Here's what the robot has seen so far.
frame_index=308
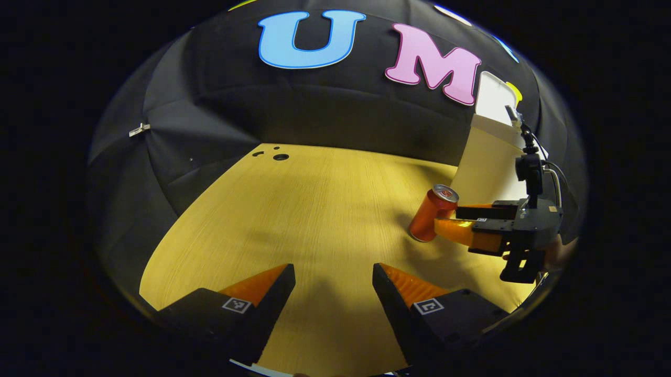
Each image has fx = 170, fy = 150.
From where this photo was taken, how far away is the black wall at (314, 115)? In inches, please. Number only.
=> 19.1
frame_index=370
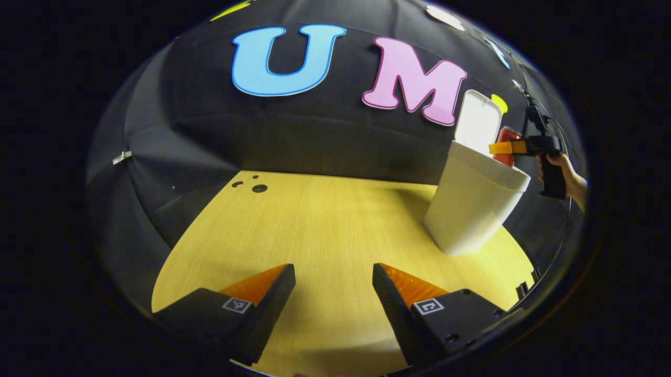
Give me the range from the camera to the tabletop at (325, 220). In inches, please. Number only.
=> 17.3
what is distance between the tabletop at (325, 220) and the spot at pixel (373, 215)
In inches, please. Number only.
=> 5.7
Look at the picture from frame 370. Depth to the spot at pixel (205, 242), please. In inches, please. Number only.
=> 11.4
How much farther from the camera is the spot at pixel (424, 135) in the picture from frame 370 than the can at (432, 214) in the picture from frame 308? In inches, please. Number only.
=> 9.3
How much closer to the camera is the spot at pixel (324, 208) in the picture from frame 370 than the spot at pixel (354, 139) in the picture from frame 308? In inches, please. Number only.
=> 3.1
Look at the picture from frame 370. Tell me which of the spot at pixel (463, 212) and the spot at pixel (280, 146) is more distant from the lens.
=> spot at pixel (280, 146)
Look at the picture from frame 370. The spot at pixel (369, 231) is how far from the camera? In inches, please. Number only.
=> 16.5
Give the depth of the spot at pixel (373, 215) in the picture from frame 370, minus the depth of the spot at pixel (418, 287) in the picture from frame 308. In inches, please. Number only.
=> 15.3
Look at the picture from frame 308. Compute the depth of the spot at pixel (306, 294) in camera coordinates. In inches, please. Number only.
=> 7.5
